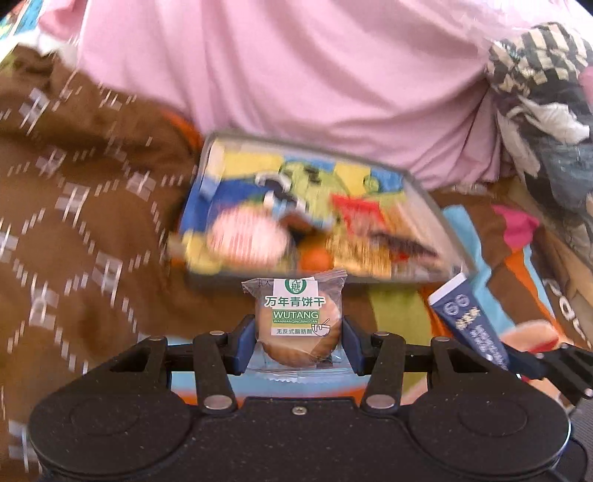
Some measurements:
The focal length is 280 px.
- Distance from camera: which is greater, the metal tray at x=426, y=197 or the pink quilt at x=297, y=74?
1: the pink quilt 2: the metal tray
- 2: the metal tray
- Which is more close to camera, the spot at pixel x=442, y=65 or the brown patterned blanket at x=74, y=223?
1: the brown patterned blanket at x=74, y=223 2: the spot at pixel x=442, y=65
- 1: the brown patterned blanket at x=74, y=223
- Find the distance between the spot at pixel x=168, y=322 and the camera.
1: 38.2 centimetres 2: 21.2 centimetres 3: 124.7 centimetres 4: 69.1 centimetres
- 2: 21.2 centimetres
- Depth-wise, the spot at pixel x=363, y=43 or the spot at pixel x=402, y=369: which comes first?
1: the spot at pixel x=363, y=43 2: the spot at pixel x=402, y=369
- 2: the spot at pixel x=402, y=369
